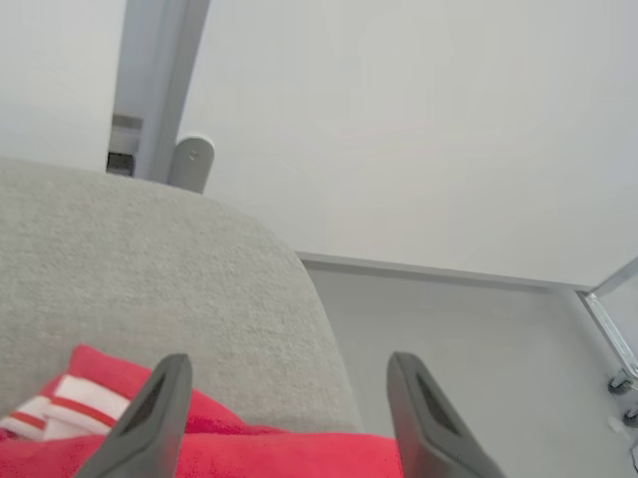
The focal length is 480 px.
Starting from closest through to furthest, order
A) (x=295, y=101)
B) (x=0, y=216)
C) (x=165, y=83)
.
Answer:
1. (x=0, y=216)
2. (x=165, y=83)
3. (x=295, y=101)

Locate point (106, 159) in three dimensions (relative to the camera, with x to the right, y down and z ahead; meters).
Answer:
(-0.192, -0.072, 0.437)

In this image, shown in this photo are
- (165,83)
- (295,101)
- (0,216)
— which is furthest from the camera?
(295,101)

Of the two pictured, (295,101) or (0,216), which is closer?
(0,216)

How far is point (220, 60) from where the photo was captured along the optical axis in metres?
0.458

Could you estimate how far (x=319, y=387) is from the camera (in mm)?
263

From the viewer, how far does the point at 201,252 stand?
0.303 meters

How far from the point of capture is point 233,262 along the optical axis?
0.312 metres

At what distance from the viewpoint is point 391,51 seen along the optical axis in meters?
0.516

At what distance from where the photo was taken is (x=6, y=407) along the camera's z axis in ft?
0.576

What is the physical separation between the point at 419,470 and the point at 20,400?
17.3 cm

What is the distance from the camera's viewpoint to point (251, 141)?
530mm

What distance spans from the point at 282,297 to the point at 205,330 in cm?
6.9

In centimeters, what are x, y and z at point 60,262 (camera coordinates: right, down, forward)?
(-13.6, 1.1, 24.6)

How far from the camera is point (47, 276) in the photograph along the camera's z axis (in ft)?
0.770

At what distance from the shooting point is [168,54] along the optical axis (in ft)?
1.316

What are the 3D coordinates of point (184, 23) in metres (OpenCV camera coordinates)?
(-0.104, -0.163, 0.392)

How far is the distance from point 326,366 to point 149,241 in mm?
131

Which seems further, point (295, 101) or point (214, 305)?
point (295, 101)

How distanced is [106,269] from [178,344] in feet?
0.197

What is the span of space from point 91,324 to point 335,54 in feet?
1.207

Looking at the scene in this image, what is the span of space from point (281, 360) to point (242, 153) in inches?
12.52
